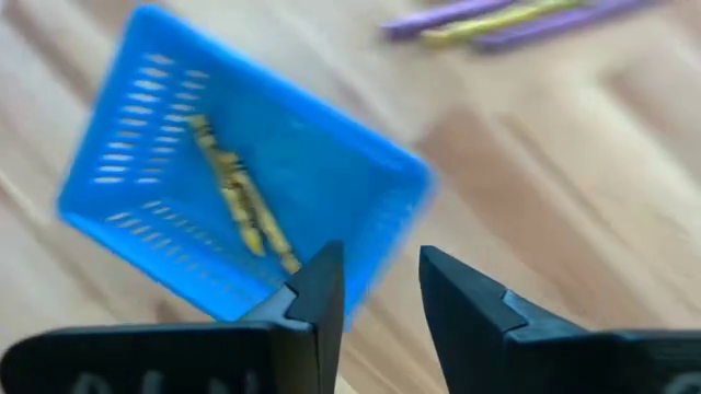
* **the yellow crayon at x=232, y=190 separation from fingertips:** 13.5 cm
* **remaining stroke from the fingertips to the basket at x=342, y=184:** 10.1 cm
